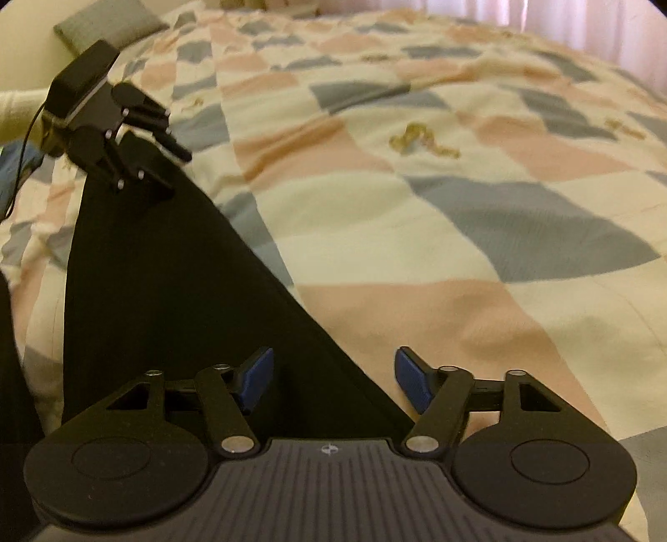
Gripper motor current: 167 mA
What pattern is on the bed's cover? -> It has a patchwork of grey, peach and cream shapes.
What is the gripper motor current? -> The gripper motor current is 167 mA.
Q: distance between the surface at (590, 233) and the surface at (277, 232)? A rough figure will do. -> 231 mm
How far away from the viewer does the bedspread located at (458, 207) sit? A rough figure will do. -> 207 mm
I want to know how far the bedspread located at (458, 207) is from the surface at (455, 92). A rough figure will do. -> 217 mm
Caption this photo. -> A wrist camera's view of a black gripper over a bed, with another gripper in the background.
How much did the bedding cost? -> I can't tell what the bedding cost from a photo.
